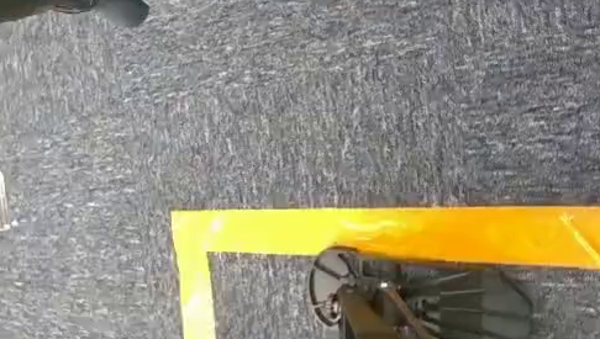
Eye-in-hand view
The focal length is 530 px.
### Quick one: depth of the spot at pixel x=452, y=215?
48.0 centimetres

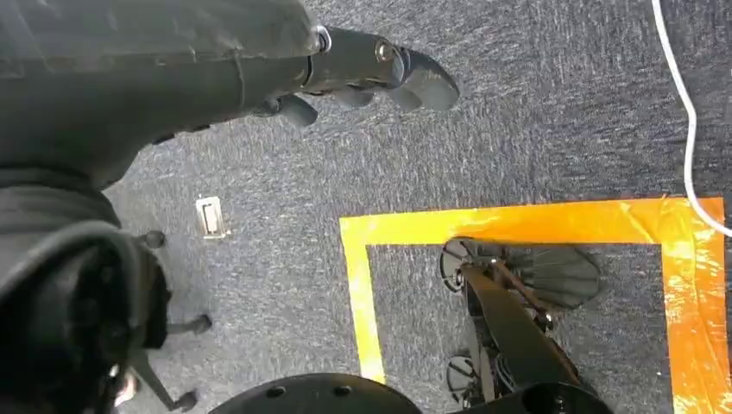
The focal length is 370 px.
### Quick one: depth of the spot at pixel x=446, y=122?
55.5 centimetres

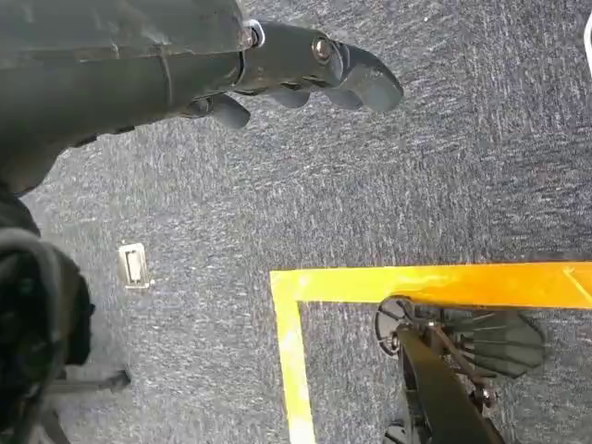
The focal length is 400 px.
### Quick one: depth of the spot at pixel x=283, y=281?
62.5 centimetres

